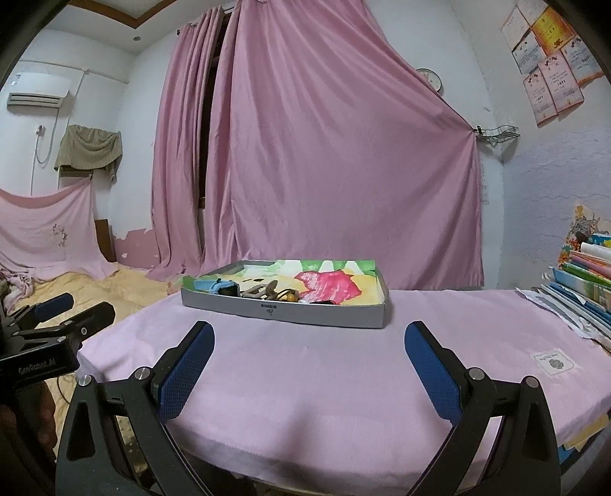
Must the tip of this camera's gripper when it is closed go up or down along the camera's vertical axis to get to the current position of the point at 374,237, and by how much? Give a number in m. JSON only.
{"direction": "up", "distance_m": 0.136}

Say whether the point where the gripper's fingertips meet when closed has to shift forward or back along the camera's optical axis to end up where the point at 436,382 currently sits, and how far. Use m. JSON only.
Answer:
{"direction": "back", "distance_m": 0.057}

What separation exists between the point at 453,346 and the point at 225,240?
1155 millimetres

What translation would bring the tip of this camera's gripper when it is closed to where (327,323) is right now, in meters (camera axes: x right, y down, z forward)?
(0.026, 0.056, 0.189)

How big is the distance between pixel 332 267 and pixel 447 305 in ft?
0.897

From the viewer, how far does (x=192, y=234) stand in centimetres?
152.7

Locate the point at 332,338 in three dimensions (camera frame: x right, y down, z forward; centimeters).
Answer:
(3.1, 10.5, 29.1)

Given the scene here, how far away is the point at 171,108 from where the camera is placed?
139.6 cm

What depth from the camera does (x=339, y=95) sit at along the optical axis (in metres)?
1.070

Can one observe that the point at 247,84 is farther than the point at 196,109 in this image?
No

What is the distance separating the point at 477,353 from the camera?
0.214 m

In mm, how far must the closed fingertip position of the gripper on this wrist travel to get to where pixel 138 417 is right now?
101

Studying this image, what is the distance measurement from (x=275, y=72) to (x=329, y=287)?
54.97 inches

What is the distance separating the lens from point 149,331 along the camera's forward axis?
27.3 cm

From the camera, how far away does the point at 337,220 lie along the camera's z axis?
3.882 ft

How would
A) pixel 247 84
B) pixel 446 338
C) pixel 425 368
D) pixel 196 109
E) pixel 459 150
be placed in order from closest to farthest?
pixel 425 368 → pixel 446 338 → pixel 459 150 → pixel 247 84 → pixel 196 109

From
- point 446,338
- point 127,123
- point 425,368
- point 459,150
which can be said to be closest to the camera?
point 425,368

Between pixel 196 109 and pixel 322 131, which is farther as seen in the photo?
pixel 196 109

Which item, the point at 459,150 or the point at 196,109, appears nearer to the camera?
the point at 459,150

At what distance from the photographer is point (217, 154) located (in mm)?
1221

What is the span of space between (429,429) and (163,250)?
2.067 m

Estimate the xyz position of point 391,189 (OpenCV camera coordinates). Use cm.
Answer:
(42.7, -34.7, 111.1)

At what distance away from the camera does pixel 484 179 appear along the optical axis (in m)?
1.038

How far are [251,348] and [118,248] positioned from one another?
260.7cm

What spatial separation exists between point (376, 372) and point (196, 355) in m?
0.191

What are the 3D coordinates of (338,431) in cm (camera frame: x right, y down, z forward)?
(2.4, 13.4, 14.3)

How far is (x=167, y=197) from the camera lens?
1598 mm
